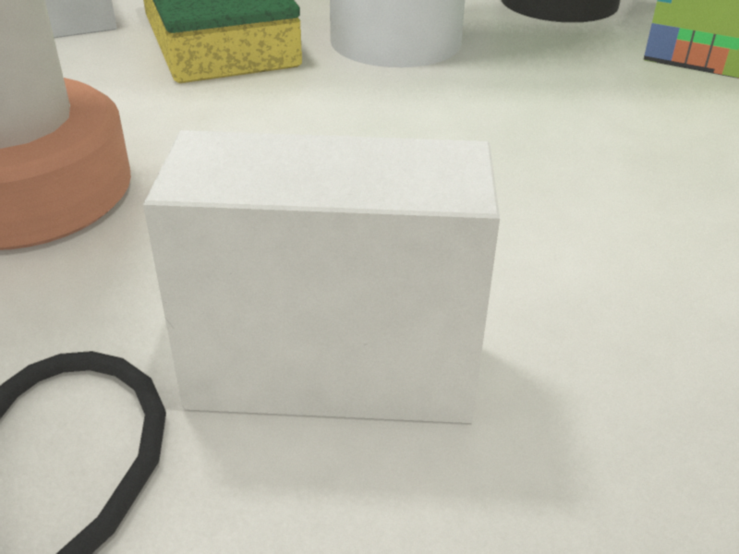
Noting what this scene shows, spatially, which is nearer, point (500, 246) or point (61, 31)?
point (500, 246)

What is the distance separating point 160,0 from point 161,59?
34 millimetres

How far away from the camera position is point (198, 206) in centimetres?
19.5

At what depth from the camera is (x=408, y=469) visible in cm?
22.5

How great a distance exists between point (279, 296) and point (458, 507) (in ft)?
0.243

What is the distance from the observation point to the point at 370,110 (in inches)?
15.64

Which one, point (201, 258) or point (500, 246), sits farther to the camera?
point (500, 246)

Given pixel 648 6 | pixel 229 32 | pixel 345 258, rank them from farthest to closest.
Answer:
1. pixel 648 6
2. pixel 229 32
3. pixel 345 258

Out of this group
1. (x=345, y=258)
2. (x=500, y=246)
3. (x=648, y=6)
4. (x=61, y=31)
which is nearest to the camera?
(x=345, y=258)

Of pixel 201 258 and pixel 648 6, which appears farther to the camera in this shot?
pixel 648 6

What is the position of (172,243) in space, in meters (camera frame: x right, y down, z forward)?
(-0.050, -0.008, 0.202)

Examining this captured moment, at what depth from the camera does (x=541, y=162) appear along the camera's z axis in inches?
14.13

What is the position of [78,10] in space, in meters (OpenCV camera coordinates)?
(-0.166, -0.152, 0.459)

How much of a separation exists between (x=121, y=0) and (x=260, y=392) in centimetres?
37.2

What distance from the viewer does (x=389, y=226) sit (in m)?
0.195

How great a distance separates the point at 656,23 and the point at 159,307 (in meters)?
0.313

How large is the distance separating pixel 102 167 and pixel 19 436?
0.116 m

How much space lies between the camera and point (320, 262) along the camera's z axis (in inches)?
8.01

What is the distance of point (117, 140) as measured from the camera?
317mm

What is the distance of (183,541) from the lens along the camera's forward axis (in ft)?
0.677

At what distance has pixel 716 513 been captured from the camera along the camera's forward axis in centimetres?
21.5

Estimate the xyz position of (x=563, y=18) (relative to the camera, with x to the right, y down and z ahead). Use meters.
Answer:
(0.119, -0.158, 0.491)

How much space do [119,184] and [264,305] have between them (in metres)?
0.138
